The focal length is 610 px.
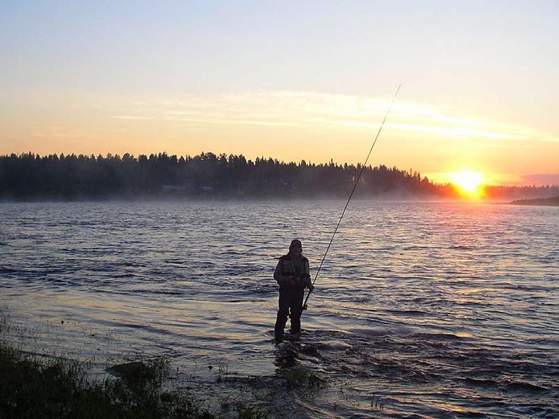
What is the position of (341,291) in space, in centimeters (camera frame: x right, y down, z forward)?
(224, 294, 2185)

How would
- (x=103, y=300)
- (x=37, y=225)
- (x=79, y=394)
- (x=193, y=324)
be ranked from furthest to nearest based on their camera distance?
(x=37, y=225)
(x=103, y=300)
(x=193, y=324)
(x=79, y=394)

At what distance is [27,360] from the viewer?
34.9ft

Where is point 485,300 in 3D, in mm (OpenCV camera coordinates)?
(6851, 3039, 20015)

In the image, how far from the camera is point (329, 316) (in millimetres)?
17222

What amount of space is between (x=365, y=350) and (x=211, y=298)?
7.82 meters

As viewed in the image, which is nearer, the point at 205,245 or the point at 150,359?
the point at 150,359

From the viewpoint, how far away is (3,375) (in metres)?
9.05

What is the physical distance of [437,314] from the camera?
1760cm

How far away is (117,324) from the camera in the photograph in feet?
51.3

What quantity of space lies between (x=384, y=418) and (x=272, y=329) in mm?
6440

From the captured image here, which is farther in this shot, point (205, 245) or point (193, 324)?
point (205, 245)

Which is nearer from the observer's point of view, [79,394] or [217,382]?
[79,394]

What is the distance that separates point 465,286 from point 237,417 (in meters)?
16.3

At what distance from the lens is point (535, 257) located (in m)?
33.6

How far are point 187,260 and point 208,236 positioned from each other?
58.9 ft

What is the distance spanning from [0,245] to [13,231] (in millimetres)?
13131

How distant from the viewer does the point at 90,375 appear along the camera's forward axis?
1052cm

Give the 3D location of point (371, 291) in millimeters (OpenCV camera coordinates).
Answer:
(3287, 2949, 21664)

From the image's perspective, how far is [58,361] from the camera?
10.9m

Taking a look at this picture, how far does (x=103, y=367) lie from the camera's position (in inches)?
439

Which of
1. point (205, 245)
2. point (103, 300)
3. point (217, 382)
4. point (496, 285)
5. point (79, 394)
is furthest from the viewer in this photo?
point (205, 245)

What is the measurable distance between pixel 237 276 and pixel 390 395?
1541cm
